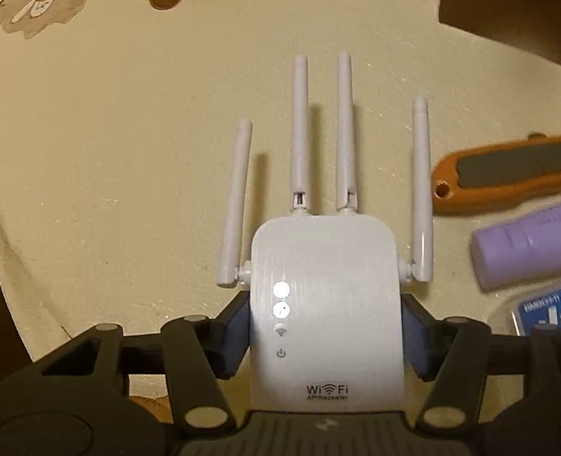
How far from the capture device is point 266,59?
0.855ft

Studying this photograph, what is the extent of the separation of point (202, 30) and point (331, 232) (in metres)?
0.23

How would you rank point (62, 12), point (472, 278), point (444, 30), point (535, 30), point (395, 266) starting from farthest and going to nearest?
point (62, 12), point (444, 30), point (535, 30), point (472, 278), point (395, 266)

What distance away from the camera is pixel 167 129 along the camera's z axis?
0.25 metres

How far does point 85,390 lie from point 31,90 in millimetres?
344

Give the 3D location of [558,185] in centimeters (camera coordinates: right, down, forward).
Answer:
(14.5, -2.1, 17.7)

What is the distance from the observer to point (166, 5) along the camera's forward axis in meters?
0.31

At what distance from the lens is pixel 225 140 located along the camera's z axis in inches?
9.42

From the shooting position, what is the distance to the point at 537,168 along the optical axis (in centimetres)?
17.8

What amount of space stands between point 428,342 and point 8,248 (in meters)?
0.31

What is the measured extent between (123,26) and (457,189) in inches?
12.08

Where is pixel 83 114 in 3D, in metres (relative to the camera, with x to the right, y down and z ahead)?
(-0.152, -0.083, 0.275)

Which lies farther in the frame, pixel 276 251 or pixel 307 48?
pixel 307 48

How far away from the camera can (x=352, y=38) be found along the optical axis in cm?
25.5

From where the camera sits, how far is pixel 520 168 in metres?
0.18

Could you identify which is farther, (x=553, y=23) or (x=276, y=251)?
(x=553, y=23)

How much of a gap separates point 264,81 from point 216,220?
0.326 ft

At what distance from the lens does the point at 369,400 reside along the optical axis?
117 mm

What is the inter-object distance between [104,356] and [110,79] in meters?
0.27

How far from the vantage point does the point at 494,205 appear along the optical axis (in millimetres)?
183

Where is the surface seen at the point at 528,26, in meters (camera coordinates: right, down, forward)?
(0.163, -0.134, 0.210)

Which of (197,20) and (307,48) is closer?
(307,48)

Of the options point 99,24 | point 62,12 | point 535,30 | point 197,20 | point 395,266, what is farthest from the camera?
point 62,12
